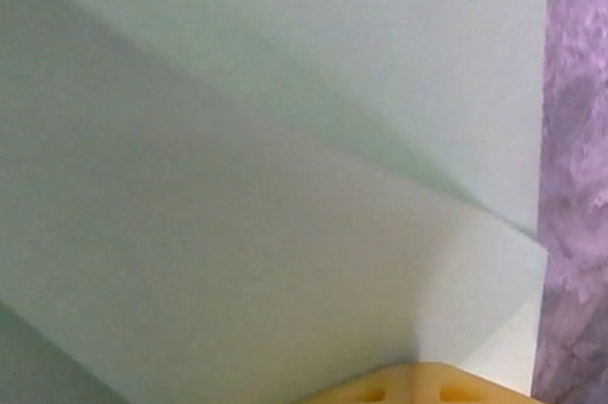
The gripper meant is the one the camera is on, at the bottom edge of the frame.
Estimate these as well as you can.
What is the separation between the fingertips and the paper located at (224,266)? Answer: 41 mm
